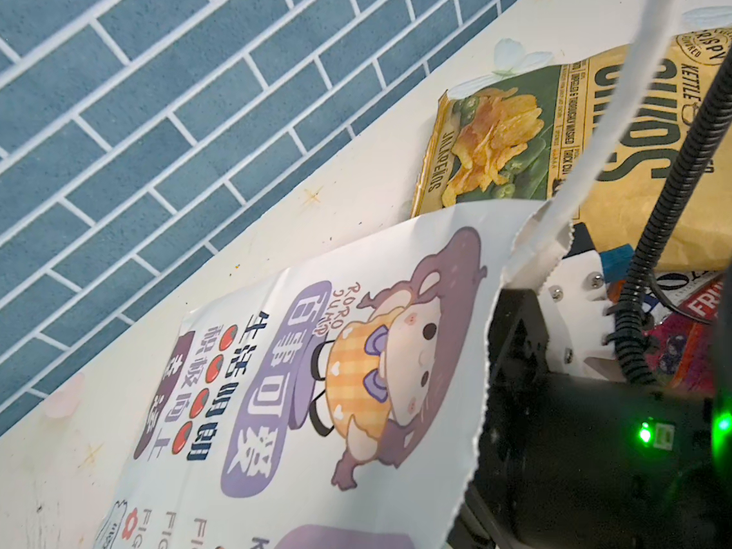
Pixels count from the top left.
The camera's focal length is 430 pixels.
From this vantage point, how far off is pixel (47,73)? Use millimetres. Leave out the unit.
405
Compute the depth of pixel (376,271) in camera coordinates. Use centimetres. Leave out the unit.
17.3
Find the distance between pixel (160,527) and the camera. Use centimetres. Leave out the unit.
17.6
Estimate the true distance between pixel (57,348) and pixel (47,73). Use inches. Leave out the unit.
10.7
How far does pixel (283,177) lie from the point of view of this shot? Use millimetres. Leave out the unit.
554
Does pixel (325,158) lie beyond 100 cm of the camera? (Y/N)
N
